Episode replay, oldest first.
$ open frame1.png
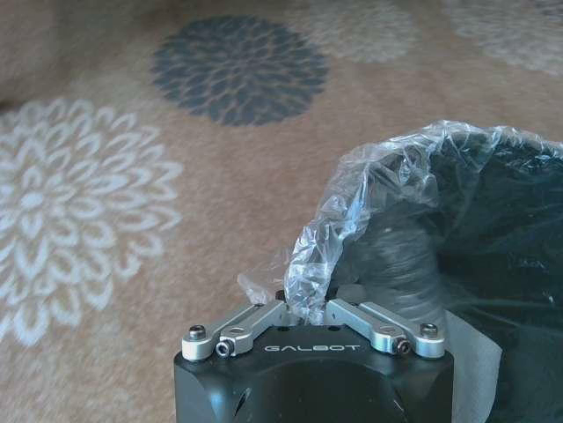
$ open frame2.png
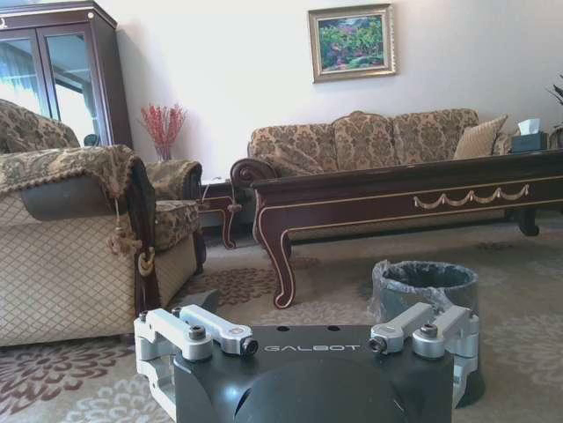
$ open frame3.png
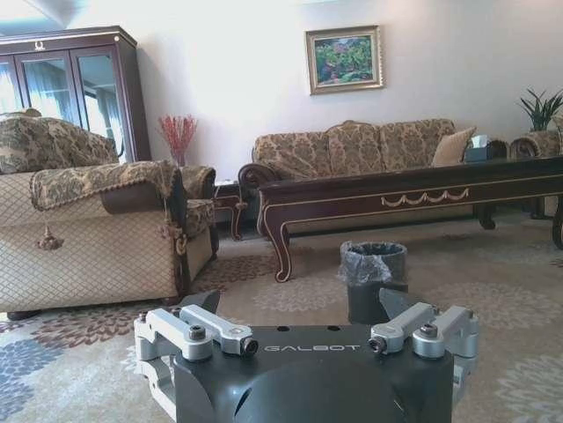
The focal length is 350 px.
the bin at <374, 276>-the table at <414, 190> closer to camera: bin
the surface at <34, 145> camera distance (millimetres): 1557
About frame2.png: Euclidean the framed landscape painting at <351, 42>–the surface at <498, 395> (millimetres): 3191
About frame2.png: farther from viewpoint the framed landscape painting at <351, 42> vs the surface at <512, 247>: framed landscape painting at <351, 42>
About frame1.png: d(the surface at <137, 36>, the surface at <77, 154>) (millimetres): 343
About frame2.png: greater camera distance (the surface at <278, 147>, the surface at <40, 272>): surface at <278, 147>
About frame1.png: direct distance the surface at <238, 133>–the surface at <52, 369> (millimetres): 448
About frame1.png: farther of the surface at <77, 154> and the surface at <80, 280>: surface at <77, 154>
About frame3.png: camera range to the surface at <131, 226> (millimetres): 1525
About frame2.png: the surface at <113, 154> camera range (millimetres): 1026
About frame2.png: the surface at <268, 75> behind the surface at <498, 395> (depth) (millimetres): 2512
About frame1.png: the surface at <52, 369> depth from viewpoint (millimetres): 412
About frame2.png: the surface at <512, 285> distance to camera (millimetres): 1335
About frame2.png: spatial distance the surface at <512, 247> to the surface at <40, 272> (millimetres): 2173
